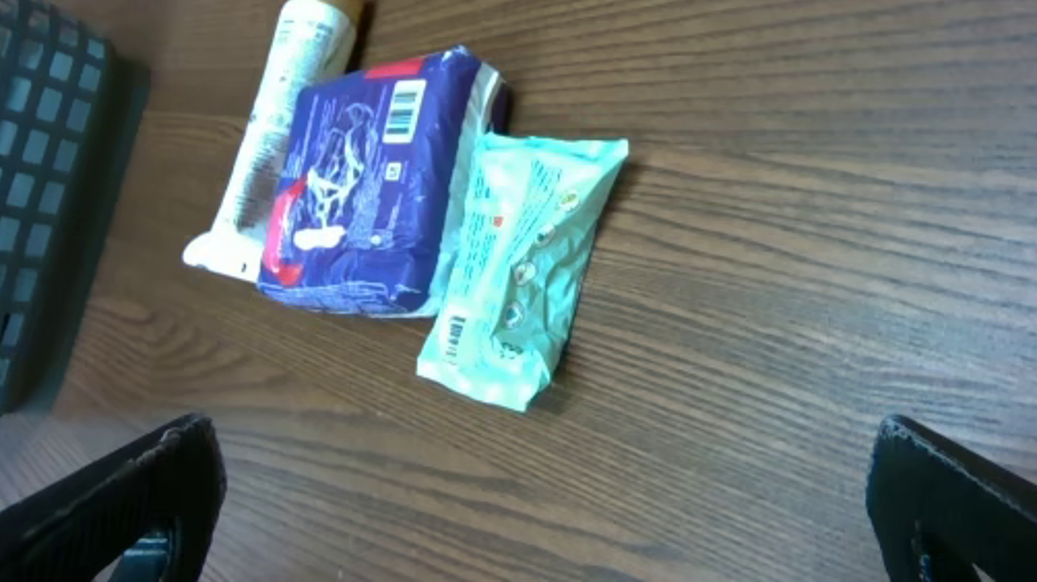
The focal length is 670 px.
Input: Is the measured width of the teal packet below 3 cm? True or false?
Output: false
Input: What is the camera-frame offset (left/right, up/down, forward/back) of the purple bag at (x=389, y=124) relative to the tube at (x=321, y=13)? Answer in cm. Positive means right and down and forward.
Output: [6, 8, -8]
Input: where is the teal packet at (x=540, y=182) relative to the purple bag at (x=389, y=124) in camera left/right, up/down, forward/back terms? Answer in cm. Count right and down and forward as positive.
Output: [7, 3, -2]
